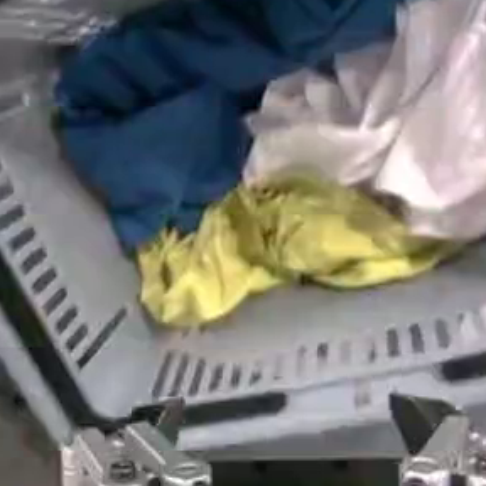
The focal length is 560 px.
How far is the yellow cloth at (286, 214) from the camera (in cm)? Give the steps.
Actual size ≈ 10.9 cm
Edge pixels: (278, 177), (301, 279)
Size in the image = √((301 - 278)² + (279 - 177)²) = 105 px
Distance = focal length · actual size / size in the image = 560 · 10.9 / 105 = 58.1 cm
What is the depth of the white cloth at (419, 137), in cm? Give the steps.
Actual size ≈ 19.4 cm
Edge pixels: (405, 6), (430, 234)
Size in the image = √((430 - 405)² + (234 - 6)²) = 229 px
Distance = focal length · actual size / size in the image = 560 · 19.4 / 229 = 47.4 cm
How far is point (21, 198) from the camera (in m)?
0.469
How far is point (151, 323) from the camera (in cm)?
60.2
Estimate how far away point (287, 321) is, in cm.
54.6
